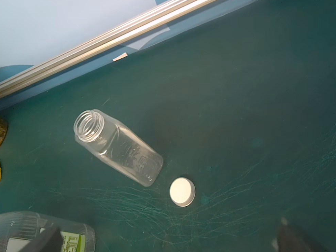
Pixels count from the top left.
Query: Tell me if the square bottle at (129, 154) is nearer to the camera than 20 centimetres.
Result: No
Query: So how far is the spot at pixel (91, 228) from the square bottle at (129, 154)?
Result: 17.9 centimetres
Query: Now find how far the spot at pixel (20, 7) is from the spot at pixel (136, 216).
Result: 51.6 centimetres
Query: Tell me: the spot at pixel (130, 61) or the spot at pixel (91, 228), which is nearer the camera?
Result: The spot at pixel (91, 228)
Query: Find the distance between the spot at pixel (187, 158) and the camera.
Result: 40.7 centimetres
Query: quick check: the spot at pixel (20, 7) or the spot at pixel (136, 216) closer to cam?
Result: The spot at pixel (136, 216)
